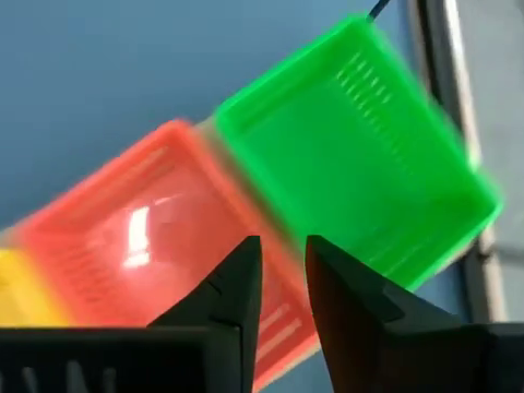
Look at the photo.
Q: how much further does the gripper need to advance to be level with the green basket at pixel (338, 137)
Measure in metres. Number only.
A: 0.194
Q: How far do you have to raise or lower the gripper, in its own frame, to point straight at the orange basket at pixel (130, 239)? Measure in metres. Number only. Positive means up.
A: -0.064
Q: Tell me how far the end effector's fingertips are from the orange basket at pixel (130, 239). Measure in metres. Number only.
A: 0.183
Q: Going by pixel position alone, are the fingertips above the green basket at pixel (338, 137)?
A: no
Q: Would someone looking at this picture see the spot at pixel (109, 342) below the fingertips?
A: yes
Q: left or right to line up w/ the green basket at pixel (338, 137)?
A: right
